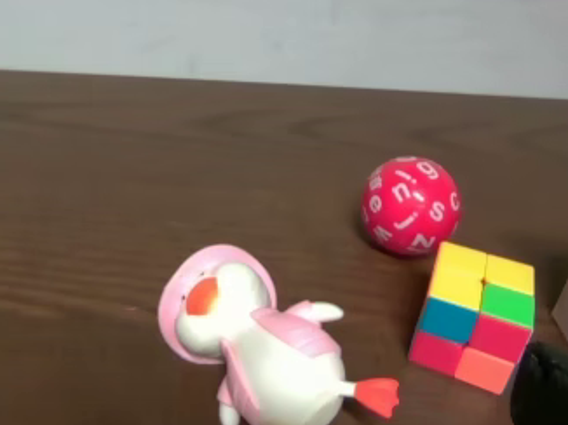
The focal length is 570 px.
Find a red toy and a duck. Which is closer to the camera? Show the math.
Red toy: pixel (412, 208), depth ≈ 34.4 cm
Duck: pixel (284, 391), depth ≈ 24.1 cm
Depths: 24.1 < 34.4
Answer: duck
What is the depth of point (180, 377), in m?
0.291
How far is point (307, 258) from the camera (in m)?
0.374
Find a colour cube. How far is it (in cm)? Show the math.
Pixel: (473, 331)
Endpoints: (460, 379), (494, 257)
Apparent size = √((494 − 460)² + (379 − 257)²) = 127 px
Physical size ≈ 6.6 cm
Depth = focal length × physical size / apparent size = 570 × 6.6 / 127 = 29.6 cm
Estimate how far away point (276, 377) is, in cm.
24.3
